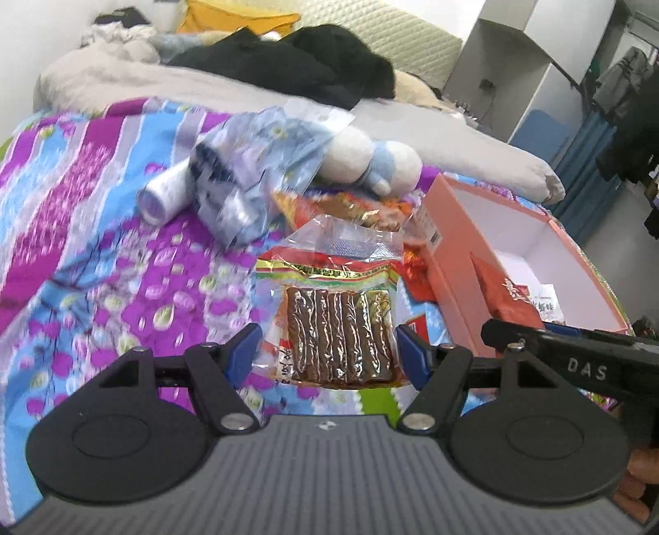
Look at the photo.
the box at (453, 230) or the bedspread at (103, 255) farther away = the box
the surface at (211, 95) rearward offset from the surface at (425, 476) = 513 mm
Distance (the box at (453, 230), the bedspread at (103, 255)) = 439 mm
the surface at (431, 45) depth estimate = 1600 mm
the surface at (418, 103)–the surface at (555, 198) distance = 718 mm
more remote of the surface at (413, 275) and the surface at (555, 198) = the surface at (555, 198)
